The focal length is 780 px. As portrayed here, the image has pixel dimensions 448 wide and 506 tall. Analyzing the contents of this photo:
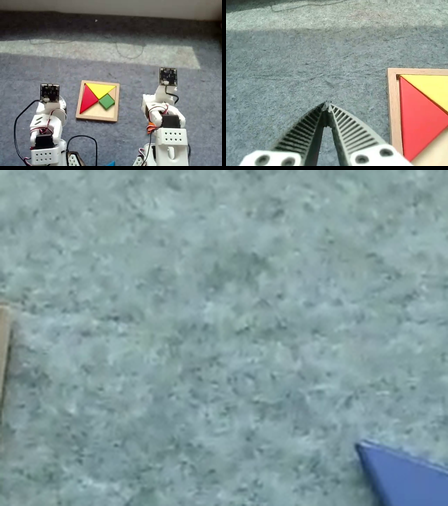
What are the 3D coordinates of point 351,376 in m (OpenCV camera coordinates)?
(0.033, 0.010, 0.199)

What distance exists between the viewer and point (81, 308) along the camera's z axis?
0.216m

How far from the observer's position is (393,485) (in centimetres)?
18.0

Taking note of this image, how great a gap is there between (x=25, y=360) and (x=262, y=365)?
0.205ft

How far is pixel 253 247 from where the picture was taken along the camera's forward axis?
21.3cm

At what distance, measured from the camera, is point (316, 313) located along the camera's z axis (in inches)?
8.09

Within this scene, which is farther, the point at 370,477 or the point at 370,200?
the point at 370,200

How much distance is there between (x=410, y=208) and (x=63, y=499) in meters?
0.118

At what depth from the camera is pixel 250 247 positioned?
0.701 feet

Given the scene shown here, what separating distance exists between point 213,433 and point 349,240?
6.3cm

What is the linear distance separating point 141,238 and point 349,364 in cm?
6.6

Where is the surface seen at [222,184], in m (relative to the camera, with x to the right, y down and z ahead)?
(0.000, -0.042, 0.220)

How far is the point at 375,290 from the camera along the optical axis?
8.07 inches

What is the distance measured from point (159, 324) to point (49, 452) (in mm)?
43

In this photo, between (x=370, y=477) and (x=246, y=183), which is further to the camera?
(x=246, y=183)

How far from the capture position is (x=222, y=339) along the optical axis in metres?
0.207

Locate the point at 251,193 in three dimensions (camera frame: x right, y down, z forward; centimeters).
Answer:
(0.8, -4.0, 21.8)

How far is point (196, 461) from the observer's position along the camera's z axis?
0.198 meters

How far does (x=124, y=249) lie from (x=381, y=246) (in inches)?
2.72

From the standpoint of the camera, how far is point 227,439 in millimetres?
199
